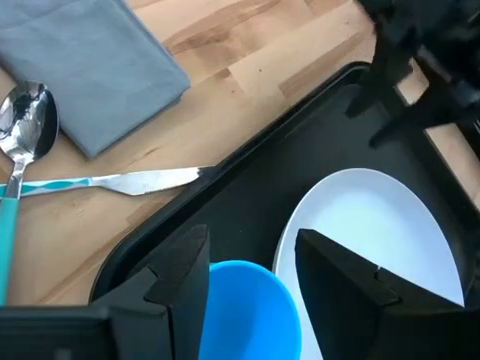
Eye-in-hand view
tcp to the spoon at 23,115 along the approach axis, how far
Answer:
Around 13.0 centimeters.
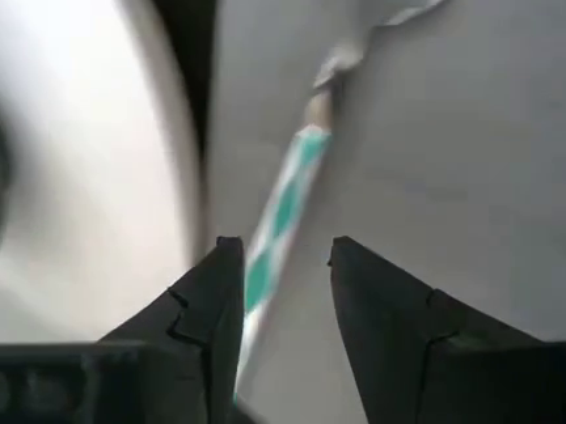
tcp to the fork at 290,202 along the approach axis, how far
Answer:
Around 2.5 centimeters.
